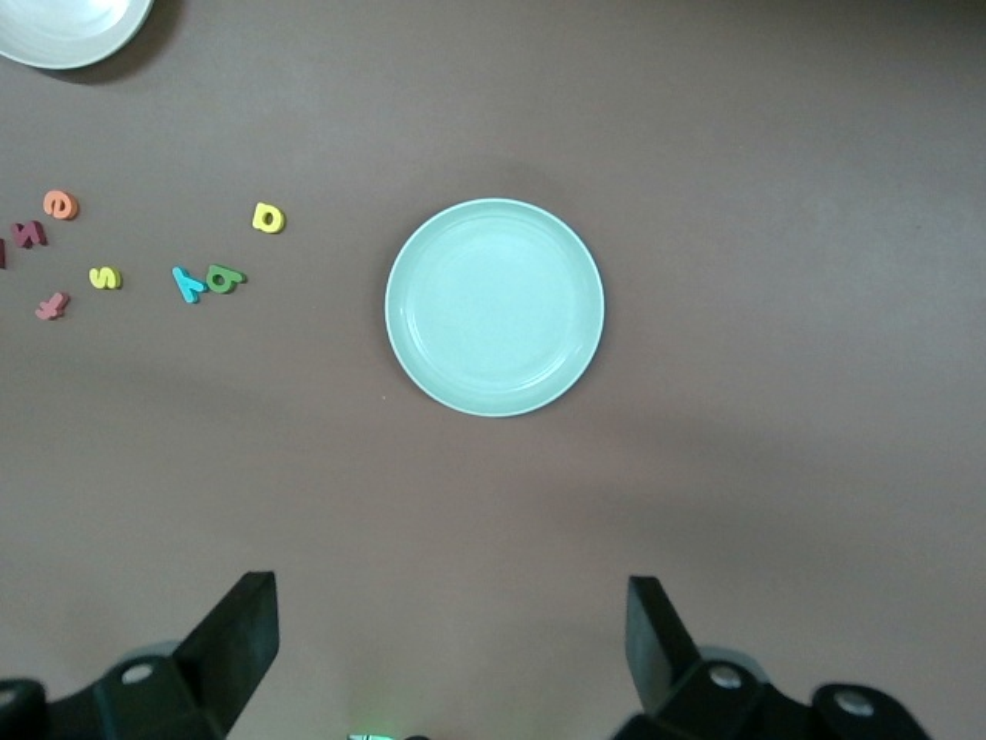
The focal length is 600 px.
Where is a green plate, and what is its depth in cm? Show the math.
Location: (493, 306)
Edge pixels: (385, 308), (604, 308)
Size in the image = 604 − 385 = 219 px
True size ≈ 20.0 cm
Distance = focal length × true size / size in the image = 600 × 20.0 / 219 = 54.8 cm
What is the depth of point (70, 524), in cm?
63.0
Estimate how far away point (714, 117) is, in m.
0.526
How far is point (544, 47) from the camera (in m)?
0.517
